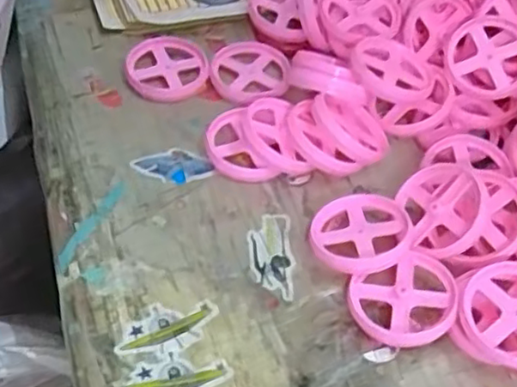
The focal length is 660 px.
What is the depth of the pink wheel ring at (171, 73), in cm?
53.0
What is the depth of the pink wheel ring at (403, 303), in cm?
39.4
